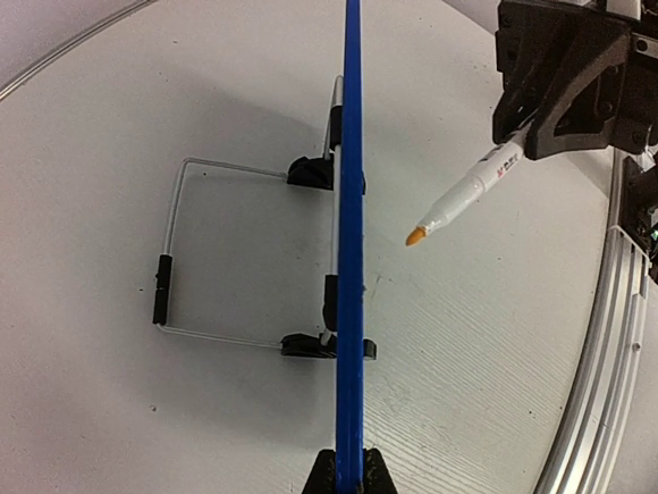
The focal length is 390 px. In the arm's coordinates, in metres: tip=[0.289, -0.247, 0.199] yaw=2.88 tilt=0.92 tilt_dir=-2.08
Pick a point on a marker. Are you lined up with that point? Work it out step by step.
Marker: pixel (495, 165)
Spot straight below the gripper: (274, 441)
Error right in the image: about 0.046 m
Error up in the image: about 0.094 m
Image right, in the arm's axes = (cos(yaw), sin(yaw)) = (cos(2.88), sin(2.88)) = (-0.966, 0.259)
Image up, in the arm's axes = (-sin(yaw), cos(yaw)) = (-0.259, -0.966)
Move = error right * image right + error up * image up = 0.046 * (-0.966, 0.259) + 0.094 * (-0.259, -0.966) = (-0.069, -0.079) m
Goal = tip + move = (0.289, -0.247) + (-0.069, -0.079) = (0.220, -0.326) m
Distance to move = sqrt((-0.069)^2 + (-0.079)^2) = 0.105 m
Lined up (within 0.02 m)? 0.105 >= 0.02, so no
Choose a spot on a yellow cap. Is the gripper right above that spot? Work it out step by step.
Yellow cap: pixel (416, 235)
Spot straight below the gripper: (274, 441)
Error right in the image: about 0.018 m
Error up in the image: about 0.067 m
Image right, in the arm's axes = (cos(yaw), sin(yaw)) = (cos(2.88), sin(2.88)) = (-0.966, 0.259)
Image up, in the arm's axes = (-sin(yaw), cos(yaw)) = (-0.259, -0.966)
Move = error right * image right + error up * image up = 0.018 * (-0.966, 0.259) + 0.067 * (-0.259, -0.966) = (-0.035, -0.060) m
Goal = tip + move = (0.289, -0.247) + (-0.035, -0.060) = (0.254, -0.307) m
Distance to move = sqrt((-0.035)^2 + (-0.060)^2) = 0.069 m
Lined up (within 0.02 m)? 0.069 >= 0.02, so no
